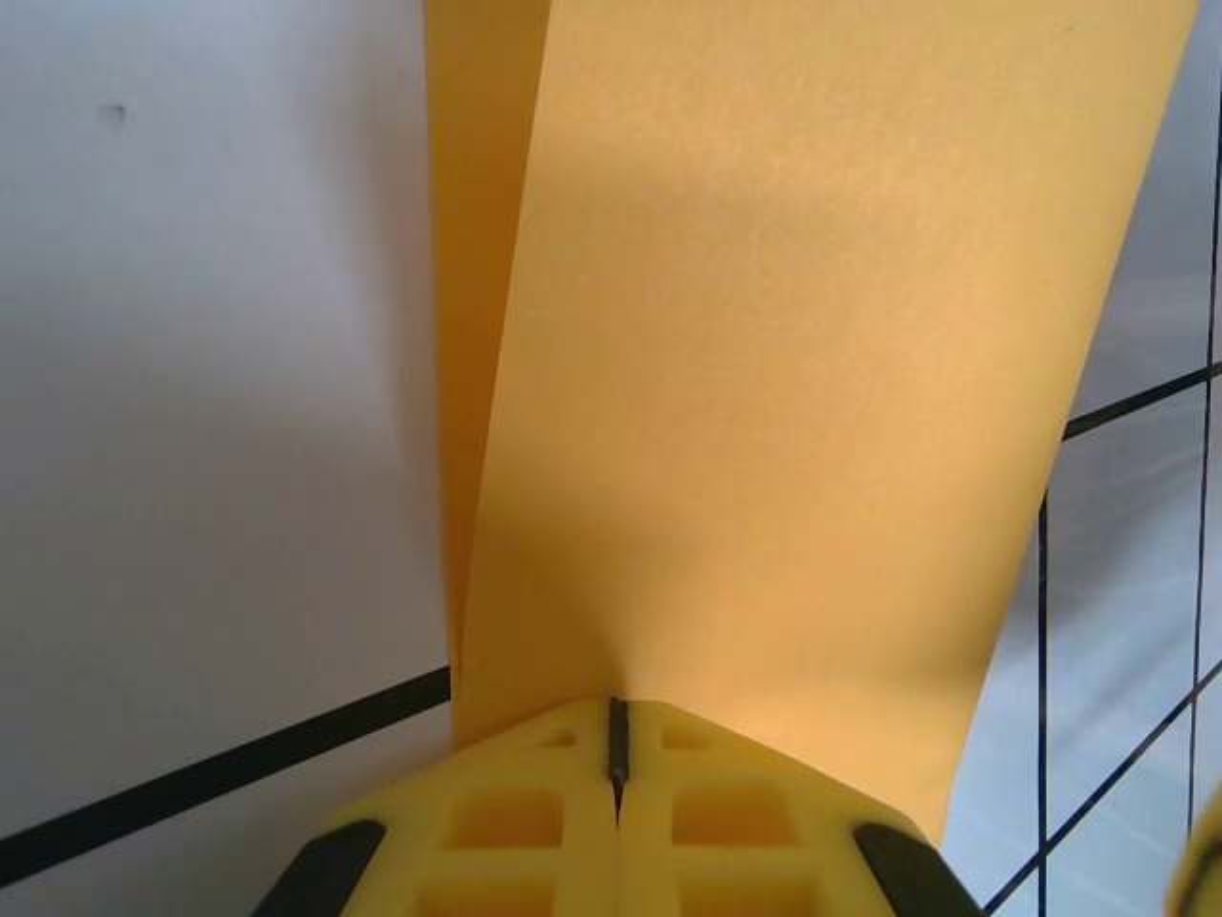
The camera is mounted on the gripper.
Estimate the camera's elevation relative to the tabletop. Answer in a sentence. It's 7.4 cm up.
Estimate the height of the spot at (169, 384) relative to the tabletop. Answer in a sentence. It's 0.0 cm up.
